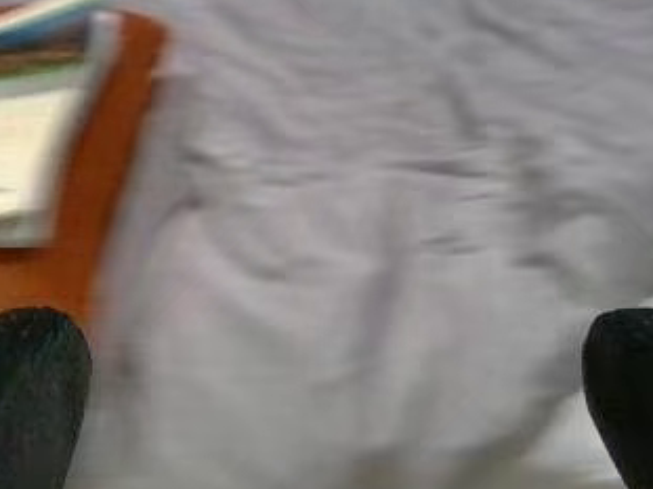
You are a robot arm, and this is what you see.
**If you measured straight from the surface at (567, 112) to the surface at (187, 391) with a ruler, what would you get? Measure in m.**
0.442 metres.

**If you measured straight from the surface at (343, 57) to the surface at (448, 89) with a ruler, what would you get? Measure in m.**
0.136 metres.

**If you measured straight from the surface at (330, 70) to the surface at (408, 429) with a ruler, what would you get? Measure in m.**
0.500 metres.

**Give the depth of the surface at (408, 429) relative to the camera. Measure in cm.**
46.7 centimetres.

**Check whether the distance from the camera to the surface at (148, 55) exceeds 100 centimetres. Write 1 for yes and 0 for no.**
0

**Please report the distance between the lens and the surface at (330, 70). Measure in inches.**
34.7 inches.

